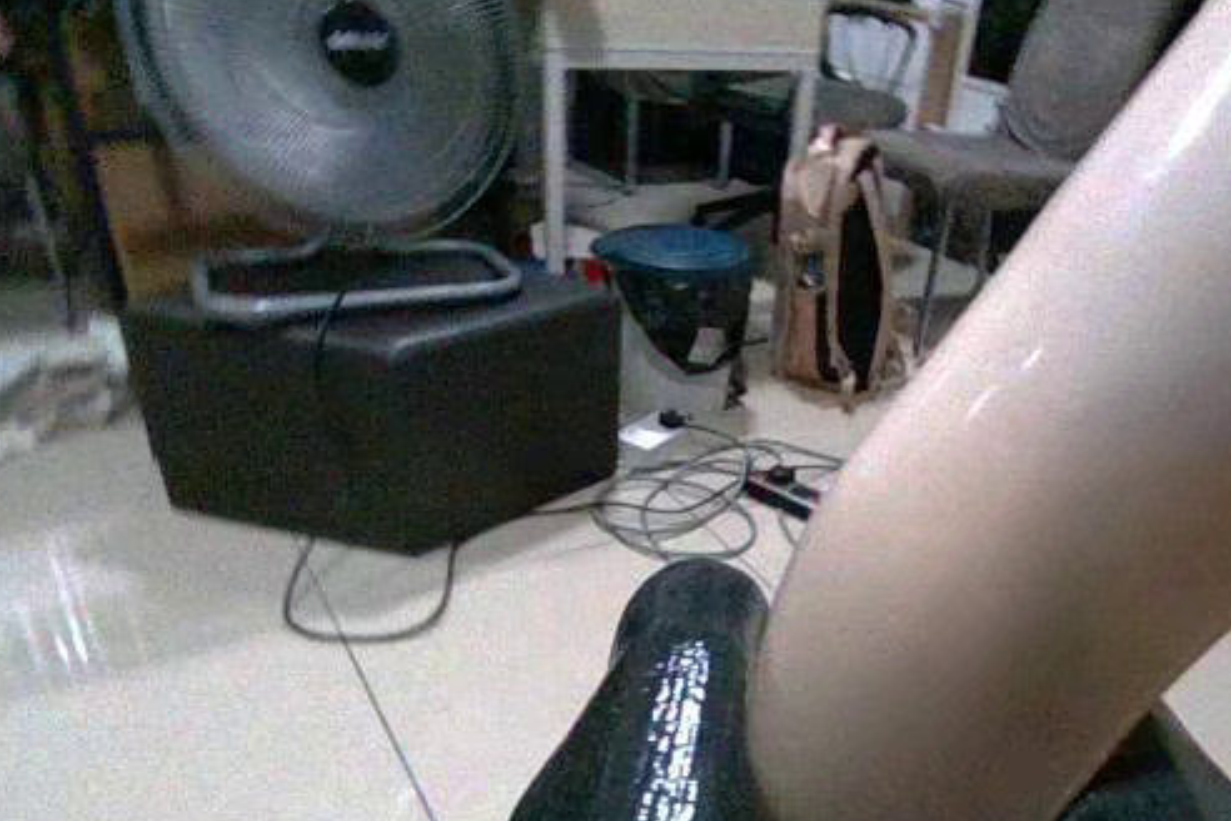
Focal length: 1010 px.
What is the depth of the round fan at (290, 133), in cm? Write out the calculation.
Physical span ≈ 35.1 cm
Opposite edges: (170, 135), (510, 132)
Span in the image = sqrt((510 - 170)^2 + (135 - 132)^2) = 340 px
Distance from the camera = focal length * physical span / span in the image = 1010 * 35.1 / 340 = 104.3 cm
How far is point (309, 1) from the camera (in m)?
1.020
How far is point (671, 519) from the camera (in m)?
1.349
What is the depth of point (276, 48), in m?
1.021
